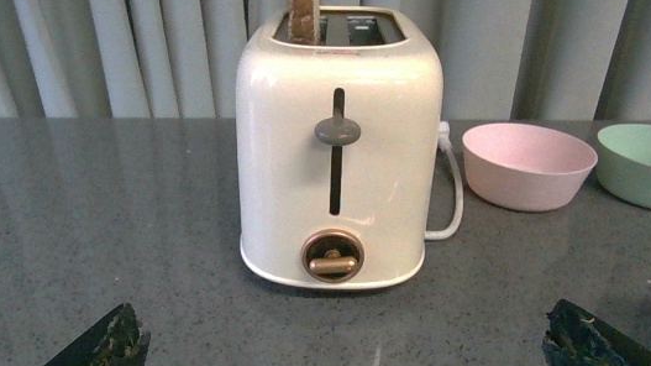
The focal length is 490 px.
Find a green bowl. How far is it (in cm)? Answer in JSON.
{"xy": [641, 167], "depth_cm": 42.7}
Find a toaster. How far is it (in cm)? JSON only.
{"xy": [339, 114], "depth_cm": 26.8}
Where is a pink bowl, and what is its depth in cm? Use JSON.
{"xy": [529, 182], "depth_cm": 41.7}
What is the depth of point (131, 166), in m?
0.530
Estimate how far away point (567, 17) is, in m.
0.599
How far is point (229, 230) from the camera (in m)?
0.419
